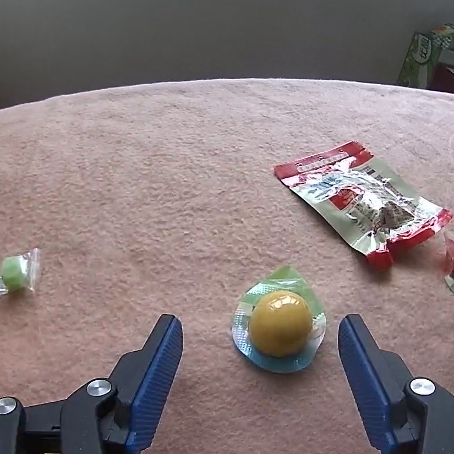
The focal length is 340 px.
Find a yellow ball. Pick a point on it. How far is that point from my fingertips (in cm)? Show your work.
Where the fingertips would meet: pixel (259, 321), depth ≈ 13.1 cm
Yellow ball: pixel (280, 323), depth ≈ 12.4 cm
Ahead = object depth − fingertip depth = 12.4 − 13.1 = -0.7 cm
Right of the fingertips ≈ 0.8 cm
Down from the fingertips ≈ -0.1 cm
Total distance = √(ahead² + right² + down²) = √((-0.7)² + 0.8² + (-0.1)²) = 1.1 cm
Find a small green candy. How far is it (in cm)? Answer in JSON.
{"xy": [11, 266], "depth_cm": 13.0}
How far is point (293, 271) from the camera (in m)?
0.167
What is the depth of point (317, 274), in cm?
16.9
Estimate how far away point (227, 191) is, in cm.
19.8
